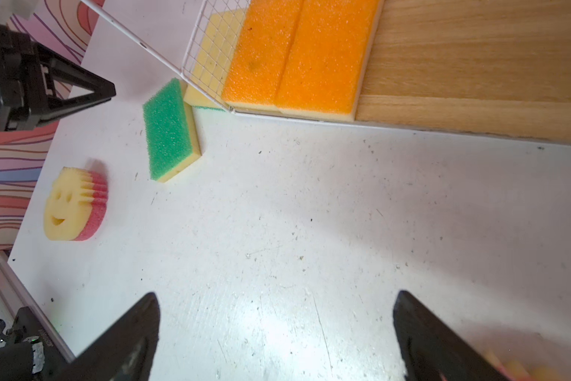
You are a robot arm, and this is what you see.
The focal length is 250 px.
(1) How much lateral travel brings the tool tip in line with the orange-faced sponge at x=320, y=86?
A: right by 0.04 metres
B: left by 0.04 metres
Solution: A
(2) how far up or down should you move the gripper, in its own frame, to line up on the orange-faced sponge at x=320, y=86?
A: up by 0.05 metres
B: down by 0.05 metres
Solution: A
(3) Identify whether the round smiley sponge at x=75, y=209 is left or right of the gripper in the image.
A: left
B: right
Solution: A
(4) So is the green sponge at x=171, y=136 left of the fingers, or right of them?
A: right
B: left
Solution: B
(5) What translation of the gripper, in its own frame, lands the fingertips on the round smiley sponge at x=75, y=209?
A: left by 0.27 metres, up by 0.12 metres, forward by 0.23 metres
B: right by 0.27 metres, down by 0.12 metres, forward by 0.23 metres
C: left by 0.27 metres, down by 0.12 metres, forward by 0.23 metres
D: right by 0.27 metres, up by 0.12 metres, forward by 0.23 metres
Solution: C
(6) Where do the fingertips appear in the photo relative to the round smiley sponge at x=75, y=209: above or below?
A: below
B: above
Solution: A
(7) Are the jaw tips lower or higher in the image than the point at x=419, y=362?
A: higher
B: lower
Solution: A
